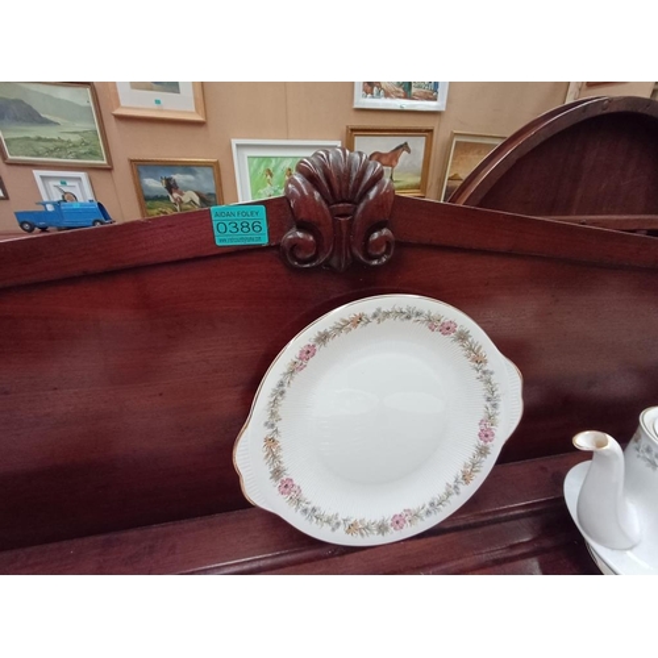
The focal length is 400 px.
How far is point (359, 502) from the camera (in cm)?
40.2
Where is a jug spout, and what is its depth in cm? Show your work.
Position in the image: (606, 495)
Edges: (594, 430), (615, 548)
Size in the image = √((615 - 594)² + (548 - 430)²) = 120 px
Actual size ≈ 11.2 cm
Depth = focal length · actual size / size in the image = 400 · 11.2 / 120 = 37.3 cm
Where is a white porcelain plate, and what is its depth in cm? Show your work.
Position in the image: (379, 421)
Edges: (245, 495), (498, 353)
Size in the image = √((498 - 245)² + (495 - 353)²) = 290 px
Actual size ≈ 27.6 cm
Depth = focal length · actual size / size in the image = 400 · 27.6 / 290 = 38.1 cm
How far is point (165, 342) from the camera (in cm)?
33.5
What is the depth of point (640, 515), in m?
0.392
